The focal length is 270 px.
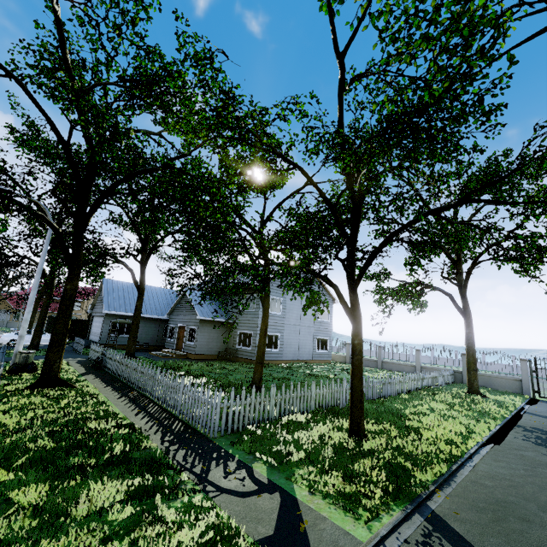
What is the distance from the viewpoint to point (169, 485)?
480 cm

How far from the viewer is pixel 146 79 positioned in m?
10.5

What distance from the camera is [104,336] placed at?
80.9ft

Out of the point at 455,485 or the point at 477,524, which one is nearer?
the point at 477,524

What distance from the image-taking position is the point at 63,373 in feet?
44.0

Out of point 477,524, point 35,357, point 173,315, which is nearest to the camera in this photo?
point 477,524

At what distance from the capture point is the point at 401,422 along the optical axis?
938 cm

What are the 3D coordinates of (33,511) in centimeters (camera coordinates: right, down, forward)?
(-329, 327, 375)

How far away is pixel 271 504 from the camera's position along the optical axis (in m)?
4.52

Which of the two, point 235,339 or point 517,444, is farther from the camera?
point 235,339

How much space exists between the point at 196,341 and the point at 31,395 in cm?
1279

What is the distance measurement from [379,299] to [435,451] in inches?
586

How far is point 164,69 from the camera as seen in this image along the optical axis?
10586 millimetres

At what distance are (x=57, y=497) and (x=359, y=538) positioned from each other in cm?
455

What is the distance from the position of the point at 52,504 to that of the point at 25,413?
5005 mm

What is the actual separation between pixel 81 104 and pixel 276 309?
17581 mm

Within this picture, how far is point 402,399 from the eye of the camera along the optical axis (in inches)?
526

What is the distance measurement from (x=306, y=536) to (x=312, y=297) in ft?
13.0

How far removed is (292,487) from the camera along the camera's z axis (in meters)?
5.08

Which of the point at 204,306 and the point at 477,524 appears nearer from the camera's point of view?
the point at 477,524

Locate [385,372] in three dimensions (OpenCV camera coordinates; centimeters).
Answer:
(944, 835, 2314)

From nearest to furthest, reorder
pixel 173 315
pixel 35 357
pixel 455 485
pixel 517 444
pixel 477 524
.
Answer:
pixel 477 524 < pixel 455 485 < pixel 517 444 < pixel 35 357 < pixel 173 315

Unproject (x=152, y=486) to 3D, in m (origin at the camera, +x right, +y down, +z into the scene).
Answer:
(-2.10, 3.70, 4.74)
